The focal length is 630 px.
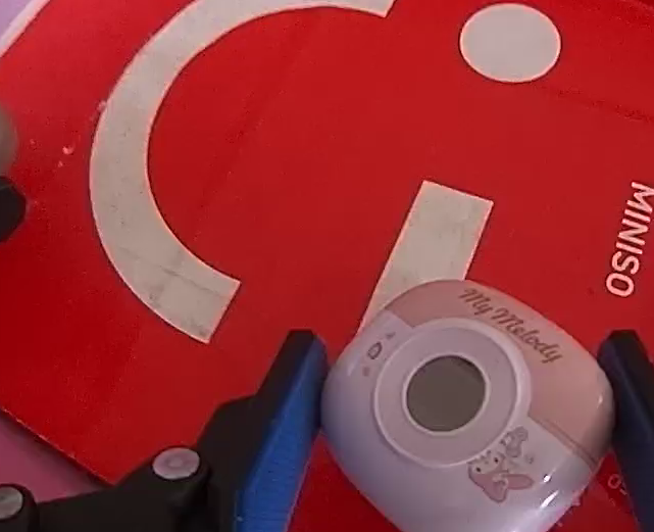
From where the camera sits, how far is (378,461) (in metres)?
0.100

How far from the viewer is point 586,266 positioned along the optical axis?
0.505 ft

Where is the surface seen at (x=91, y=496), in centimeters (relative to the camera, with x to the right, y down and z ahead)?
(-3.5, 3.4, 8.2)

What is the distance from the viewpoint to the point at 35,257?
17.7 centimetres

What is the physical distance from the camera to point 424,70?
18.3 cm

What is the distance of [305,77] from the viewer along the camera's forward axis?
188 millimetres

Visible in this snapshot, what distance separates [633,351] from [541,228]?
6.6cm

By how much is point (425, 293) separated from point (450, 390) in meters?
0.021

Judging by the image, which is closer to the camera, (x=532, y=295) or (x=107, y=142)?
(x=532, y=295)

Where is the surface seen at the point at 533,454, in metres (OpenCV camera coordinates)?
(0.031, 0.030, 0.090)

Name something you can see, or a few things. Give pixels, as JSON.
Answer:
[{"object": "round window", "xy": [461, 412]}]

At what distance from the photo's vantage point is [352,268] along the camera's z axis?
164mm

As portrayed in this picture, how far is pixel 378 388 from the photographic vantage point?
0.103 meters

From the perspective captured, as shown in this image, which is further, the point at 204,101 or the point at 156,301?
the point at 204,101

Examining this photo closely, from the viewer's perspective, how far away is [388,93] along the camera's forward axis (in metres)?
0.182

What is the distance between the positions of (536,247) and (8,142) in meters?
0.145
